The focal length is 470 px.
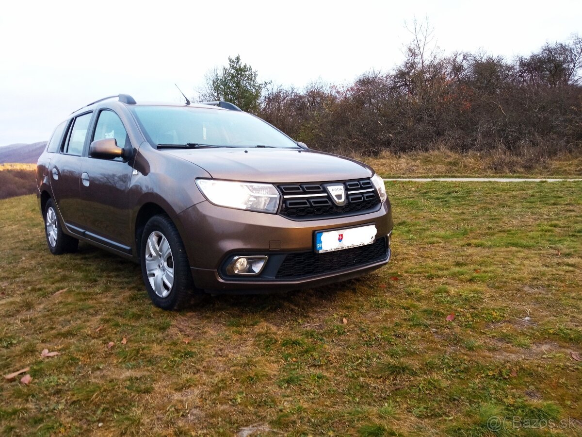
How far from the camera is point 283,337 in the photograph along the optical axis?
2938 mm

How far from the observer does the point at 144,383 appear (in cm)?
239

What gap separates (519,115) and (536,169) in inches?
204

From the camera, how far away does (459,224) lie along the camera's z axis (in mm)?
6566

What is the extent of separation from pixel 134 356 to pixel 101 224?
183 centimetres

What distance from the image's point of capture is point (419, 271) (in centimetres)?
430

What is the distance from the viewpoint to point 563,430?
1889 millimetres

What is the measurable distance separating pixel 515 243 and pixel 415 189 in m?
5.41

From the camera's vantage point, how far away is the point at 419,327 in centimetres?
300

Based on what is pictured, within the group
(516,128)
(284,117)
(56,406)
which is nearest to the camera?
(56,406)

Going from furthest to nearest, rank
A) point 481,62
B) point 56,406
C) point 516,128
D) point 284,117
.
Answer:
point 284,117 > point 481,62 > point 516,128 > point 56,406

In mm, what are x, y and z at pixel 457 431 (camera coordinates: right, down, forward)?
(672, 858, 1898)

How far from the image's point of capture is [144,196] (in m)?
3.44

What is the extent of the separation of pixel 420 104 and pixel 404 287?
18.5m

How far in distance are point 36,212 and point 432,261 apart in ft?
34.3

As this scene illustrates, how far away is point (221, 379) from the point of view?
241cm

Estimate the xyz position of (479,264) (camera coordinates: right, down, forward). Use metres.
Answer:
(1.79, 0.43, 4.45)

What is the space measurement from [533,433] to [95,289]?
351cm

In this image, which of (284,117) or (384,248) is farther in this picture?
(284,117)

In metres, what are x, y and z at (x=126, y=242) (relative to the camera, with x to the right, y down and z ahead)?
(-1.34, 0.19, 3.83)

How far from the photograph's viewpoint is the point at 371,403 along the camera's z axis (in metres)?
2.13

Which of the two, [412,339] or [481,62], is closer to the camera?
[412,339]

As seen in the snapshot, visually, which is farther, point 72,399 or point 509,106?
point 509,106
